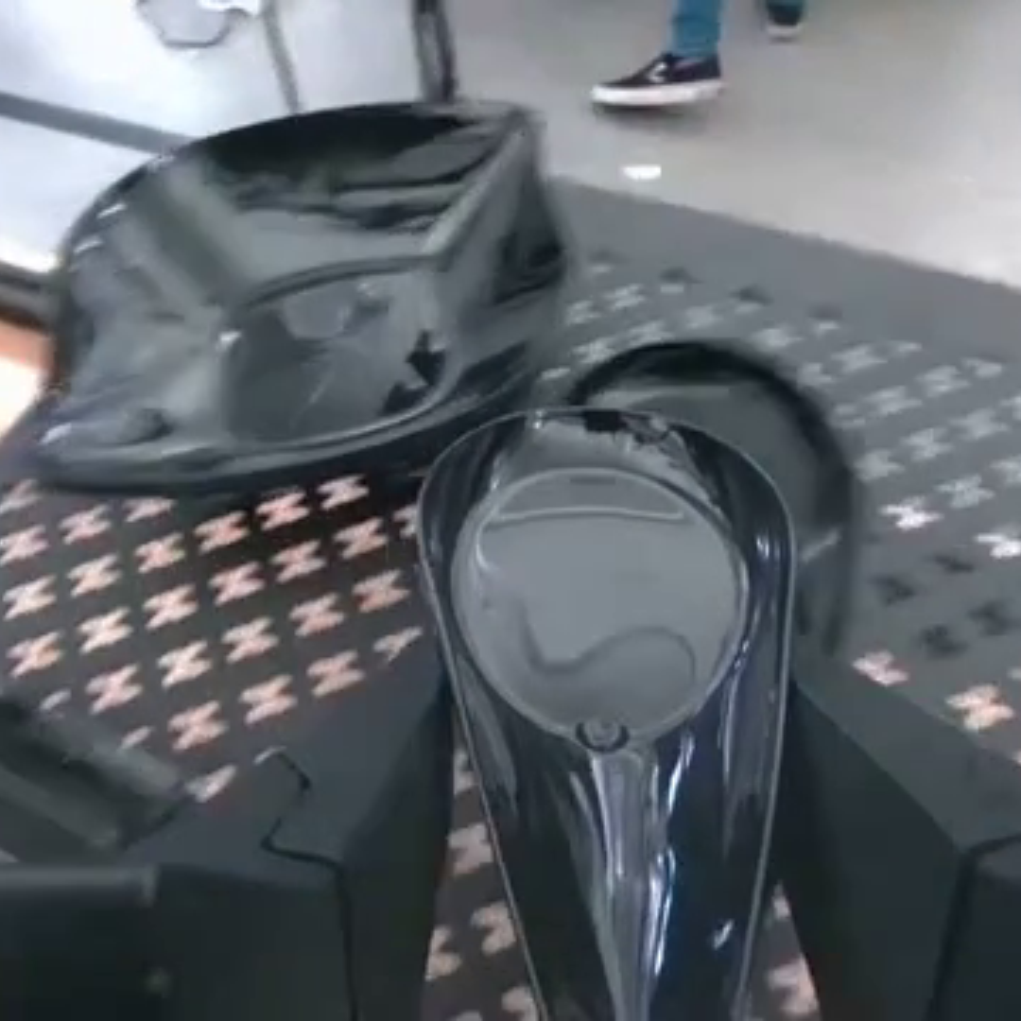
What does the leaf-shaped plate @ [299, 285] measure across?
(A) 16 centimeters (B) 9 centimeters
B
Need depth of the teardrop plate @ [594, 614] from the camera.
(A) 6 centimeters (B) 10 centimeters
B
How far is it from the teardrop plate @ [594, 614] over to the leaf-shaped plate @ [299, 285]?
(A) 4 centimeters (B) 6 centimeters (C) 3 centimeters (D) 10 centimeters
D
